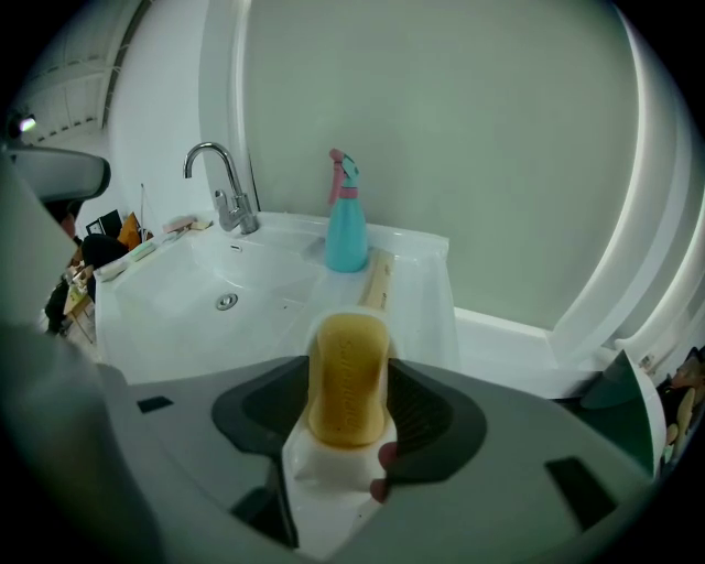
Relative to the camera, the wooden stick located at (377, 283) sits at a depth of 0.265 metres.
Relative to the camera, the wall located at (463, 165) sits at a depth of 0.360 metres.
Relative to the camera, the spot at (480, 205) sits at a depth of 0.401 metres.
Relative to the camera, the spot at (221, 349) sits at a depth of 0.298 metres.
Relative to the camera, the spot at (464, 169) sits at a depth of 0.363 metres.
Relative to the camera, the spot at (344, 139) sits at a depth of 0.419 metres.
